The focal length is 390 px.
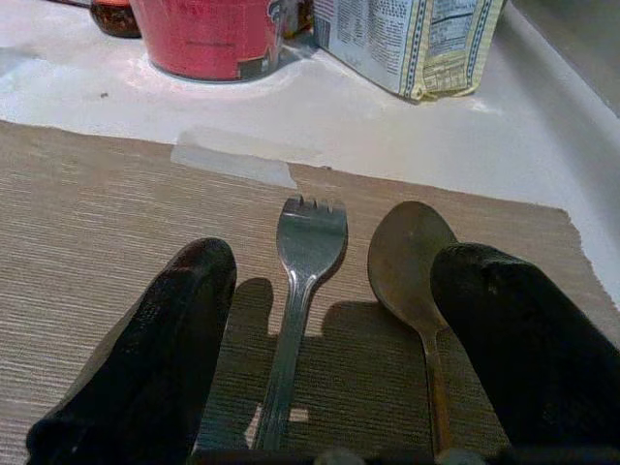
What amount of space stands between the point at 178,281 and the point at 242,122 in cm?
17.9

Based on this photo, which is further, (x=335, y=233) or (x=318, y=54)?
(x=318, y=54)

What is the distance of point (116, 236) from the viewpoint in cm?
15.6

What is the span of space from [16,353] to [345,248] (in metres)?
0.11

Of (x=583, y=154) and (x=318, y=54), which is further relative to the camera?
(x=318, y=54)

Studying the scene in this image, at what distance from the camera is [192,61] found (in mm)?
263

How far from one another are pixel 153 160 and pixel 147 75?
0.373 ft

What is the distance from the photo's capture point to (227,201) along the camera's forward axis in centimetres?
17.9

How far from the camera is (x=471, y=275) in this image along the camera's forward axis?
8.6cm

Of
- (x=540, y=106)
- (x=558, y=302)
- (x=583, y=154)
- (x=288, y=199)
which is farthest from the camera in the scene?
(x=540, y=106)

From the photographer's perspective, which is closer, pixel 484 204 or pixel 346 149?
pixel 484 204

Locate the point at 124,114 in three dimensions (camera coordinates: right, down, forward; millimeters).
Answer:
(-109, -68, 231)

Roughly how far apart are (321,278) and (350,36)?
22.7 centimetres

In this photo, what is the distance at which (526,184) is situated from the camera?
8.23 inches

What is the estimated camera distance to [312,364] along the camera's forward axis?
123 mm

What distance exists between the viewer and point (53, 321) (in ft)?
0.41

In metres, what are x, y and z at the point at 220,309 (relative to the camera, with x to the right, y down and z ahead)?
(-0.021, 0.018, 0.091)

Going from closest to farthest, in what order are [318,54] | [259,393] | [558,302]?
[558,302], [259,393], [318,54]

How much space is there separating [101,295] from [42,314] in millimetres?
18

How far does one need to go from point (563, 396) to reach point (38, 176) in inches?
8.22

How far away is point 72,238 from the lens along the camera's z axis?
0.15 metres

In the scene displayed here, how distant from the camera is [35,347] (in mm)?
119

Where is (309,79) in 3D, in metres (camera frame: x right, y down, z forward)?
(0.000, -0.113, 0.294)
